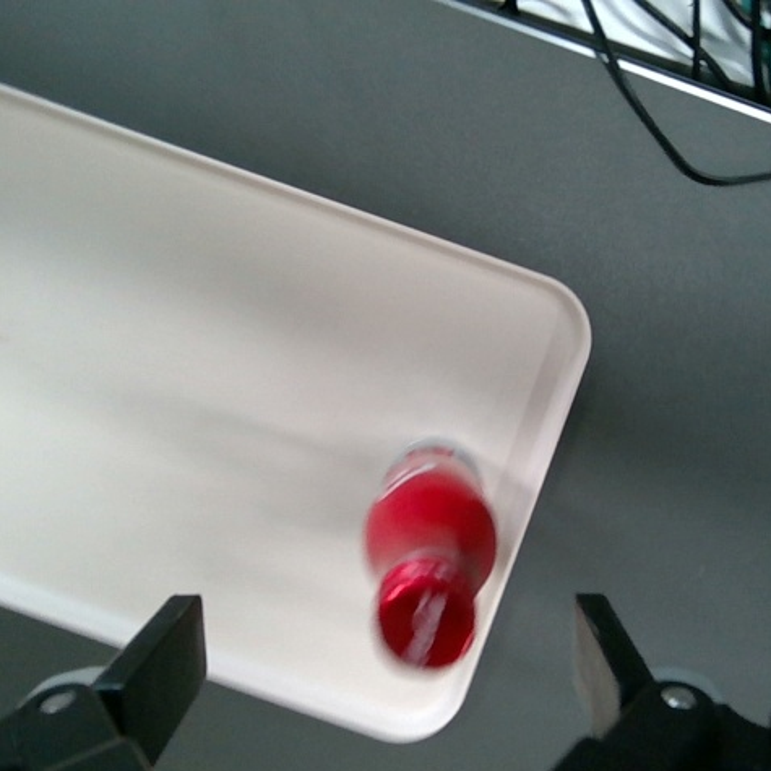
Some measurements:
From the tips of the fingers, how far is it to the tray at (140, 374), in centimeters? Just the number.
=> 24.5
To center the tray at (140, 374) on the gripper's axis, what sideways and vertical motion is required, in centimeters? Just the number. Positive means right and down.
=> [-14.6, -3.8]
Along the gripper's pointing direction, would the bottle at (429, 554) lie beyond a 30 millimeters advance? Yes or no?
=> Yes
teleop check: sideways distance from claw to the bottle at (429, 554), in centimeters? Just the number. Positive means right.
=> 1.2
